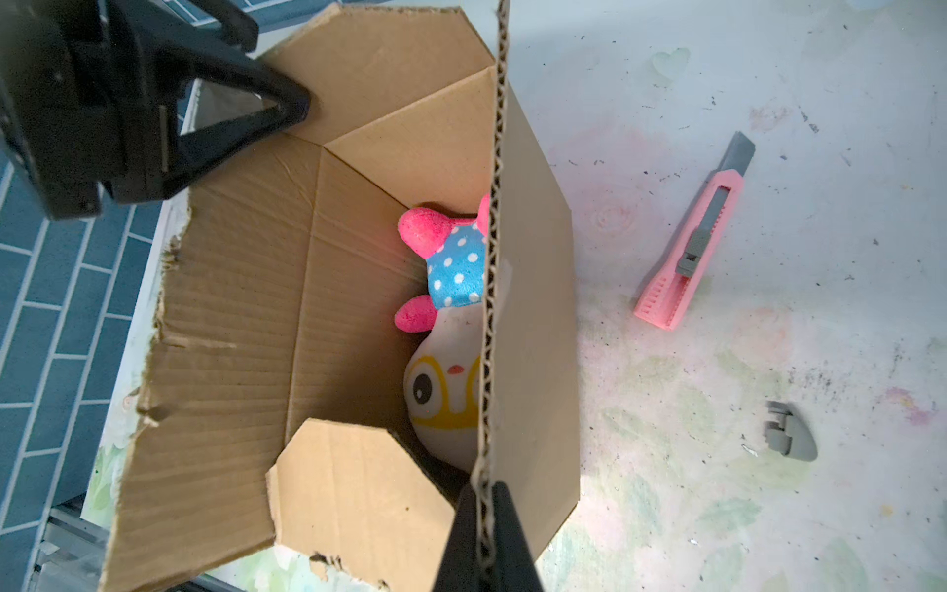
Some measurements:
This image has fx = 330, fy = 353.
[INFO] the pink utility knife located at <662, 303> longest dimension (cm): 17.3
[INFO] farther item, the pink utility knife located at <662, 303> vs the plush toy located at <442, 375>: pink utility knife
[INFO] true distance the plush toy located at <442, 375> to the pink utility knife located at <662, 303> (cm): 19.6
